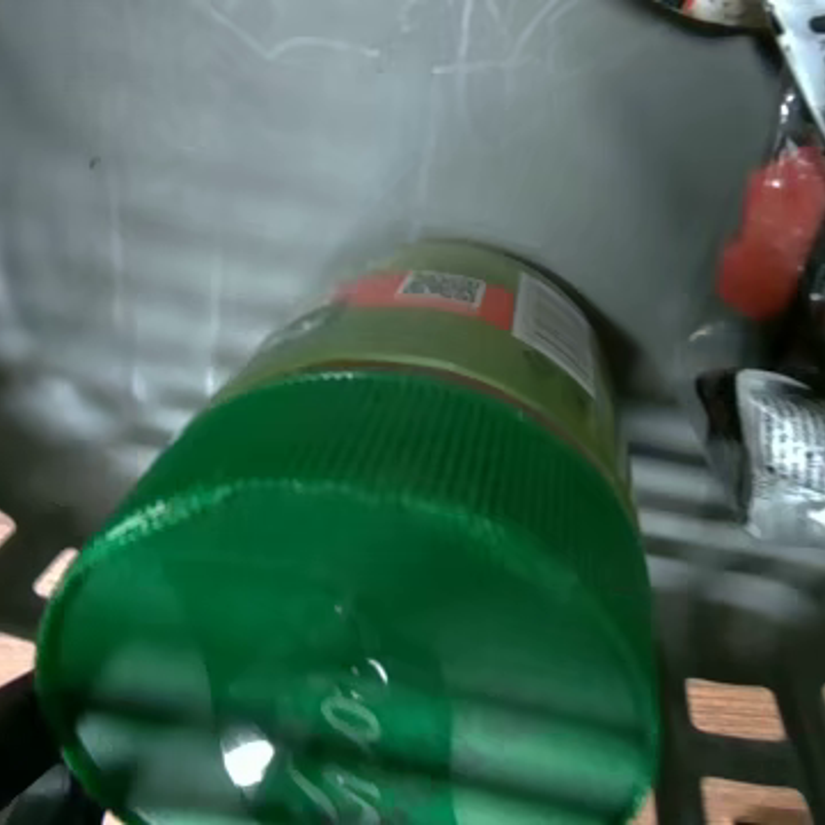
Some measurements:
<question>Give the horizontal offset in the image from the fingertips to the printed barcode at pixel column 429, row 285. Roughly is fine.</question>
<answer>0.01 m left</answer>
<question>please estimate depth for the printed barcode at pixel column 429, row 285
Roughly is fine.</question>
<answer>~0.10 m</answer>
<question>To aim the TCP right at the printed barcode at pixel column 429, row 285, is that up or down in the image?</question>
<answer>up</answer>
